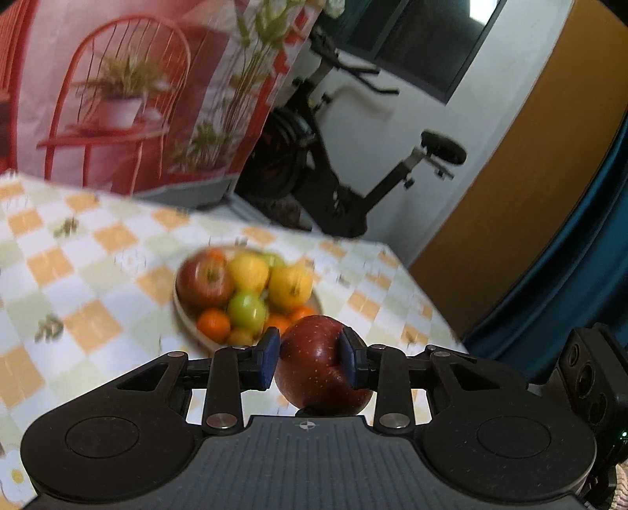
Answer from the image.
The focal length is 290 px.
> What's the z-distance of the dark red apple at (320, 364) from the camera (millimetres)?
146 mm
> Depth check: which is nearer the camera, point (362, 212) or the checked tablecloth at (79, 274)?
The checked tablecloth at (79, 274)
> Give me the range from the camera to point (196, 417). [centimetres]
23.5 cm
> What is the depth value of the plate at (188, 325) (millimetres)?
286 mm
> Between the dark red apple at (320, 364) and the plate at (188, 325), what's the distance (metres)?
0.192 m
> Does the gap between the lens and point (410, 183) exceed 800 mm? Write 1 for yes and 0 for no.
1
